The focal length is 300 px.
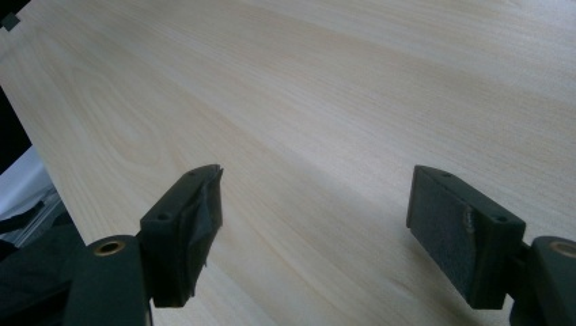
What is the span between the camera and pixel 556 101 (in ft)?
0.391

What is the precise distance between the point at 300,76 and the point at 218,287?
0.120 metres

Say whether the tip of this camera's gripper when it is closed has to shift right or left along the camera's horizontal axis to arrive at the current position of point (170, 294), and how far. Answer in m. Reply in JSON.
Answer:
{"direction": "left", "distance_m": 0.036}

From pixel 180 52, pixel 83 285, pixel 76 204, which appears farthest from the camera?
pixel 180 52

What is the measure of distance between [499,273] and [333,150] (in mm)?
87

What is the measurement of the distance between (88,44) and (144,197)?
8.05 inches

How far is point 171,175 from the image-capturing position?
0.174 m

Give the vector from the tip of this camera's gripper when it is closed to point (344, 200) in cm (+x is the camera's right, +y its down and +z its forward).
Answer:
(1.7, 1.0, 2.0)

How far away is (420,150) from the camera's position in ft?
0.426

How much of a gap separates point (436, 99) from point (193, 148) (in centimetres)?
13.3

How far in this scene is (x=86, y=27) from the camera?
0.301 m

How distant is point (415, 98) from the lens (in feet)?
0.463

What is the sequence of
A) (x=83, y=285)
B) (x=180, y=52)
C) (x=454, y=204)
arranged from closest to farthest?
(x=83, y=285) → (x=454, y=204) → (x=180, y=52)

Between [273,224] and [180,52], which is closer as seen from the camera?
[273,224]

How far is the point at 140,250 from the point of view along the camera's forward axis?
0.064 m

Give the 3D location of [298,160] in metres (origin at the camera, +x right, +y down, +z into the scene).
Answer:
(0.005, -0.001, 0.149)

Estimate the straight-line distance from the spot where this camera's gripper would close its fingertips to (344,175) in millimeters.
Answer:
30

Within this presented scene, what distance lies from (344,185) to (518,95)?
8.3cm

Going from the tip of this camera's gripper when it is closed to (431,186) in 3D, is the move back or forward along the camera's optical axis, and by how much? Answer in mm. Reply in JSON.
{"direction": "back", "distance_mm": 27}

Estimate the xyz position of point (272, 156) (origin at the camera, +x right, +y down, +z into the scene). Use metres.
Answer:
(-0.008, -0.003, 0.155)

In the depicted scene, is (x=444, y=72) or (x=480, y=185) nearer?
(x=480, y=185)

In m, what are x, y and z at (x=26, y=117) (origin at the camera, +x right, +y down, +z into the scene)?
(-0.237, -0.041, 0.266)

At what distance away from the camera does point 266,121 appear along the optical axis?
0.545ft

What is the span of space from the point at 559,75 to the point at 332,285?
0.129m

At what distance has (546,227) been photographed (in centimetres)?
10.3

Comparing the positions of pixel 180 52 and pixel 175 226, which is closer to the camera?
pixel 175 226

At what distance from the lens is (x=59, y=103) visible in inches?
10.06
